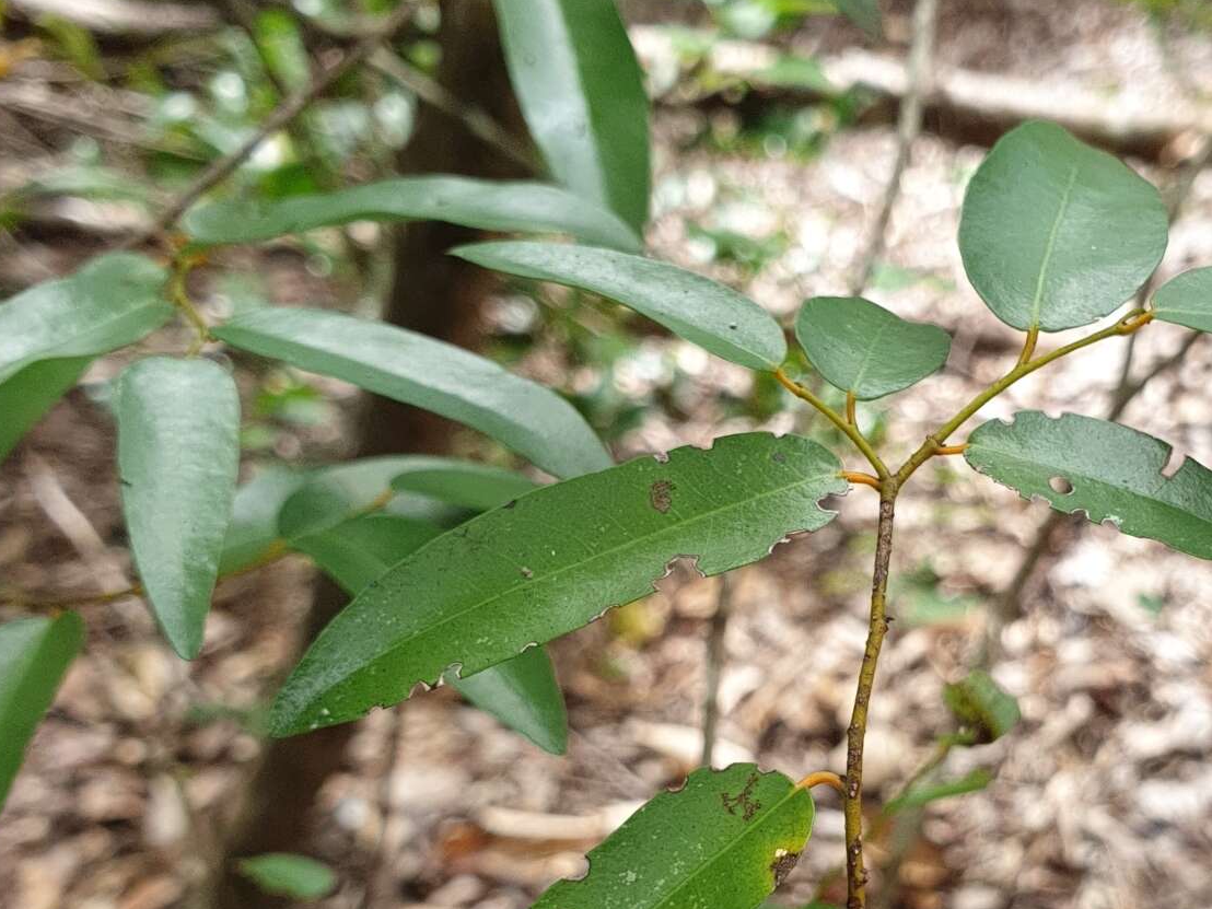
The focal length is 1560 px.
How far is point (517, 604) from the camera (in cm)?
16.6
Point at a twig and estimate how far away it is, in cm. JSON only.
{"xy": [859, 792], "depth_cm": 16.4}
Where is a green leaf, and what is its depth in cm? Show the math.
Position in the image: (557, 568)
Opposite edges: (270, 715), (825, 452)
Size in the image = sqrt((825 - 270)^2 + (715 - 452)^2) = 614 px
Actual size ≈ 6.6 cm
Distance from the camera = focal length * actual size / size in the image = 1560 * 6.6 / 614 = 16.8 cm
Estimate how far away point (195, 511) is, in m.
0.193
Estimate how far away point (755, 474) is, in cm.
17.9
